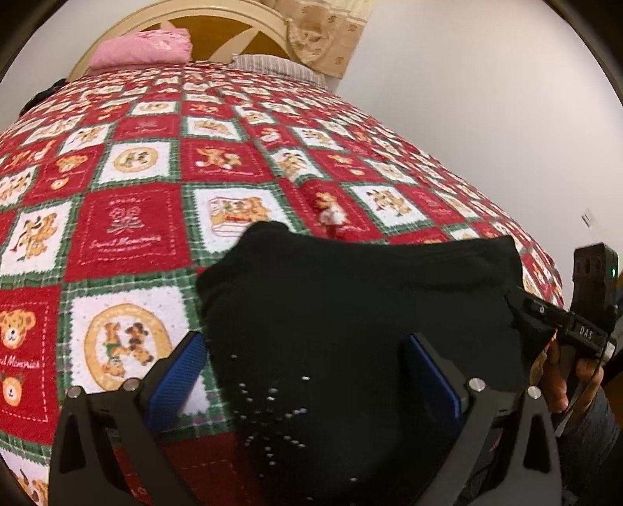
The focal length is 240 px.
Q1. Find the real distance, not the image one, between the surface at (395, 386) and the surface at (235, 173). No need to be exact. Tell me briefly.
A1. approx 220 mm

Q2. Let me know the depth of the surface at (395, 386). No need to be exact. Tell me briefly.
A2. About 92 mm.

Q3. How far does the surface at (191, 226) lie from the point of view of this shot? No need to be exact. Tell me briefly.
A3. Estimated at 154 mm.

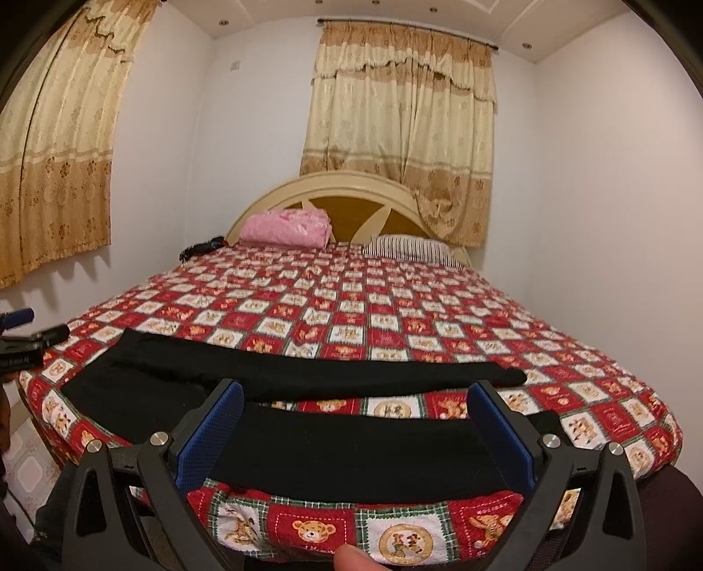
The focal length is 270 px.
Q4. Find the real distance, not the image one, between the surface at (571, 257) and the surface at (281, 183). No need to be exact. Tell me briefly.
A4. approx 2196 mm

Q5. Let me know the depth of the surface at (281, 183). No need to be exact. Tell me briefly.
A5. About 1871 mm.

Q6. How far does the surface at (571, 257) lie from the point of view of this shot? No need to be exact. Tell me briefly.
A6. Estimated at 1397 mm.

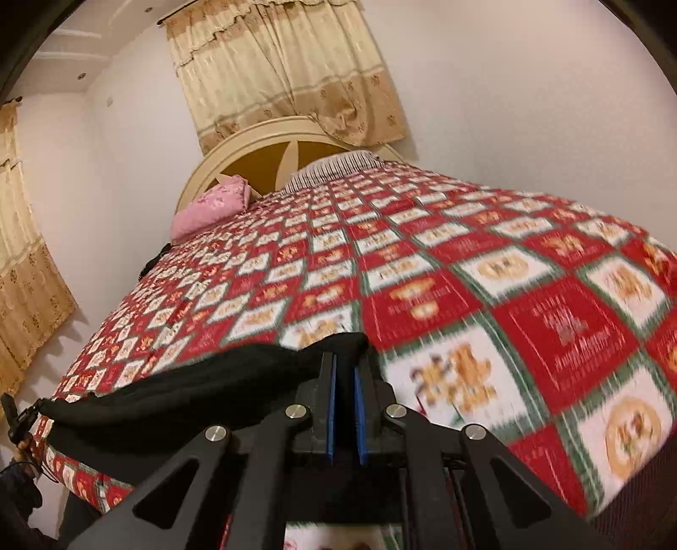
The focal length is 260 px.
Q7. Find the real distance, not the image one, between the surface at (231, 105) and the surface at (383, 440). No need to be exact. Tell me briefly.
A7. approx 2069 mm

Q8. Let me know the depth of the surface at (231, 105). No need to be exact. Tell me briefly.
A8. About 1389 mm.

Q9. How far does the surface at (272, 300) lie from the point of view of this shot? No need to be exact. Tell me briefly.
A9. Estimated at 366 mm.

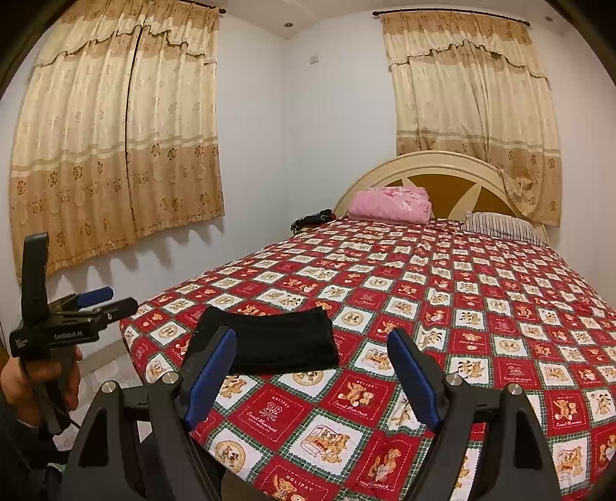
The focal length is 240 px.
Q10. Find the real distance, not the image one, between the surface at (255, 268) and the surface at (153, 173). No need to be exact. Tell me briefly.
A10. approx 943 mm

Q11. Let me know the depth of the surface at (289, 434). No need to be exact. Tell me briefly.
A11. About 252 mm.

Q12. How far does the surface at (357, 288) lie from the point of view of this shot? No need to be exact. Tell me briefly.
A12. Estimated at 643 mm.

